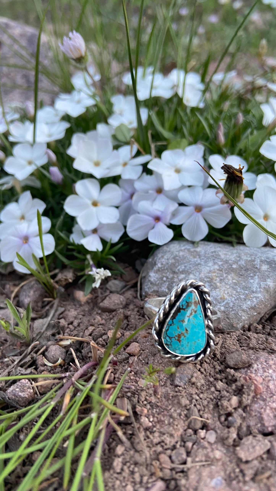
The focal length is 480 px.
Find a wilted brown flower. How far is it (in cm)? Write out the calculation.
Pixel: (233, 184)
Edge pixels: (232, 165), (233, 205)
Span in the image = √((233 - 232)² + (205 - 165)²) = 40 px
Physical span ≈ 1.4 cm
Depth = focal length · physical span / span in the image = 480 · 1.4 / 40 = 16.8 cm
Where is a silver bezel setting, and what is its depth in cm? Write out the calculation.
Pixel: (171, 307)
Edge pixels: (180, 361), (190, 279)
Span in the image = √((190 - 180)² + (361 - 279)²) = 83 px
Physical span ≈ 2.5 cm
Depth = focal length · physical span / span in the image = 480 · 2.5 / 83 = 14.5 cm
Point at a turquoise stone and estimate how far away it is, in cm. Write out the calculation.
Pixel: (185, 326)
Edge pixels: (181, 354), (191, 288)
Span in the image = √((191 - 181)² + (354 - 288)²) = 67 px
Physical span ≈ 2.1 cm
Depth = focal length · physical span / span in the image = 480 · 2.1 / 67 = 15.0 cm
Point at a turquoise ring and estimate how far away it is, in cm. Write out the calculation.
Pixel: (184, 322)
Edge pixels: (182, 281), (185, 362)
Span in the image = √((185 - 182)² + (362 - 281)²) = 81 px
Physical span ≈ 2.5 cm
Depth = focal length · physical span / span in the image = 480 · 2.5 / 81 = 14.8 cm
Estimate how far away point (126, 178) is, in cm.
19.8
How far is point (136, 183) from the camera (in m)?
0.20
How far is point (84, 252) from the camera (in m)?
0.20
